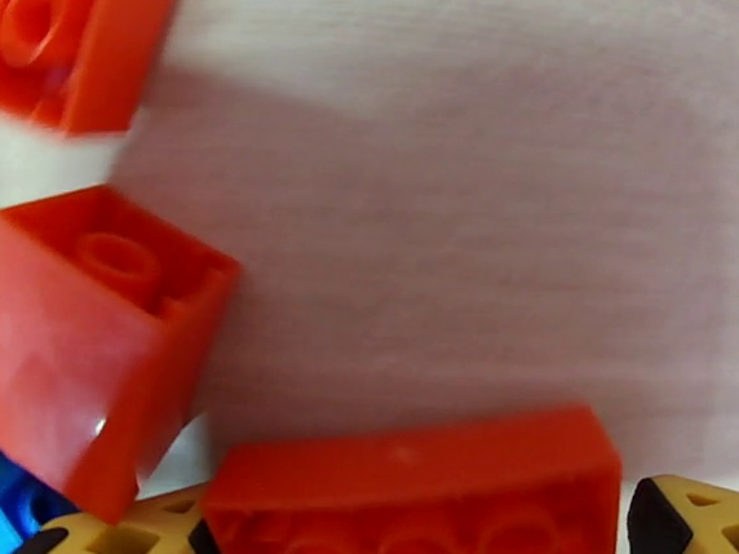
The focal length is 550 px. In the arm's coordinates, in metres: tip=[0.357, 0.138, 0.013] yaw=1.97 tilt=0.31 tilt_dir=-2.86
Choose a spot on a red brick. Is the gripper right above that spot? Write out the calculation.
Red brick: at (416, 484)
Going straight down, the gripper lands at: (444, 517)
Error right in the picture ≈ -0.005 m
Error up in the picture ≈ 0.017 m
Picture right, in the arm's axes = (cos(yaw), sin(yaw)) = (cos(1.97), sin(1.97)) = (-0.389, 0.921)
Picture up, in the arm's axes = (-sin(yaw), cos(yaw)) = (-0.921, -0.389)
Move = error right × picture right + error up × picture up = -0.005 × (-0.389, 0.921) + 0.017 × (-0.921, -0.389) = (-0.014, -0.011) m
Goal = tip + move = (0.357, 0.138) + (-0.014, -0.011) = (0.343, 0.127) m
Length of the move = √((-0.014)² + (-0.011)²) = 0.018 m
Lined up (within 0.02 m)? 0.018 < 0.02, so yes
